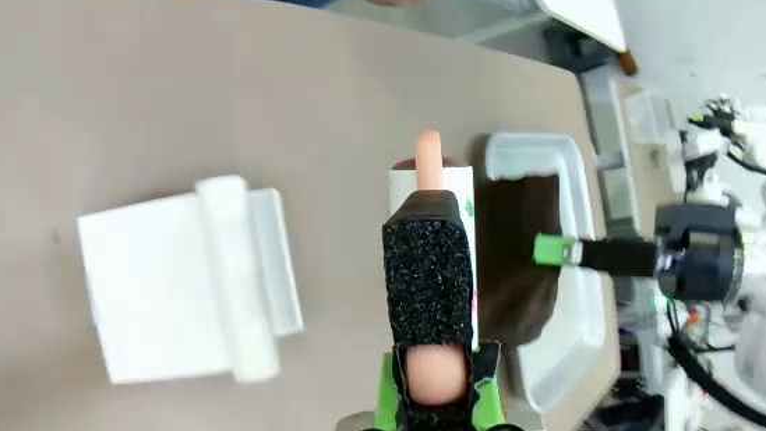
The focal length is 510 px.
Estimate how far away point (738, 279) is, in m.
0.36
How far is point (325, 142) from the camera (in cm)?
42.4
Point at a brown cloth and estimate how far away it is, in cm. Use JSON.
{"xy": [518, 209], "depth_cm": 42.1}
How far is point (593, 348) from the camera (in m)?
0.78
